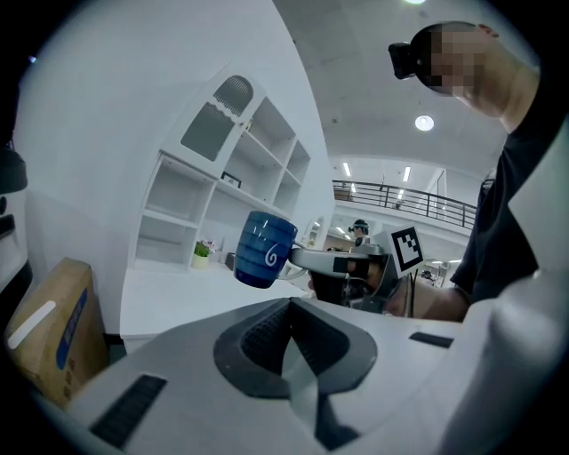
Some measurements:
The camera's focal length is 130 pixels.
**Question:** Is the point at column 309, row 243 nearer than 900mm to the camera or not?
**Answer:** no

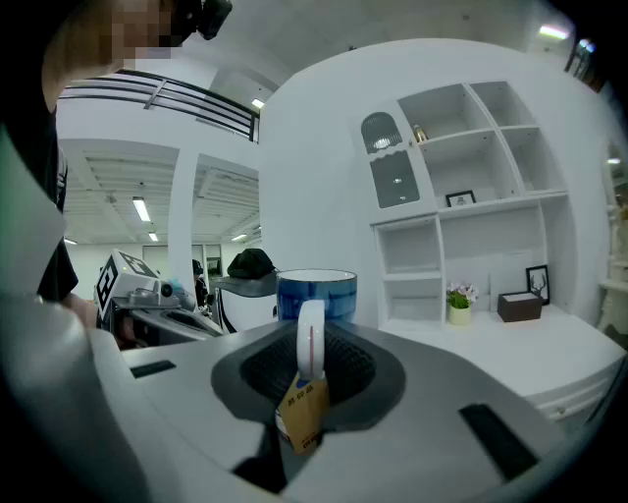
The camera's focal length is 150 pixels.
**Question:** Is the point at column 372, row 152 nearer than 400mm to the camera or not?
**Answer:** no

